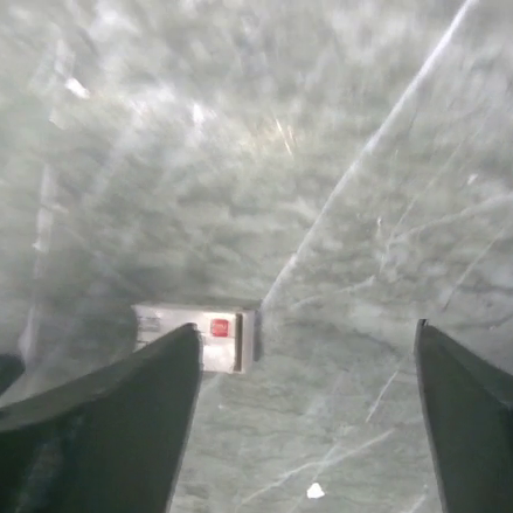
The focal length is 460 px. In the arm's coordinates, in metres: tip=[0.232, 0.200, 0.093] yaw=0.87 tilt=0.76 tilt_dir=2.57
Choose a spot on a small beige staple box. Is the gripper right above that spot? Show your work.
Small beige staple box: pixel (226, 327)
Where the gripper would land: (336, 294)
Offset right in the picture ≈ -0.052 m
Offset up in the picture ≈ -0.015 m
Picture right, in the arm's axes = (cos(yaw), sin(yaw)) = (cos(0.87), sin(0.87)) = (0.645, 0.764)
Picture up, in the arm's axes = (-sin(yaw), cos(yaw)) = (-0.764, 0.645)
Move = offset right * picture right + offset up * picture up = -0.052 * (0.645, 0.764) + (-0.015) * (-0.764, 0.645) = (-0.022, -0.049) m
New position = tip + move = (0.232, 0.200) + (-0.022, -0.049) = (0.210, 0.151) m
Distance to move = sqrt((-0.022)^2 + (-0.049)^2) = 0.054 m
Lined up (within 0.02 m)? 0.054 >= 0.02, so no
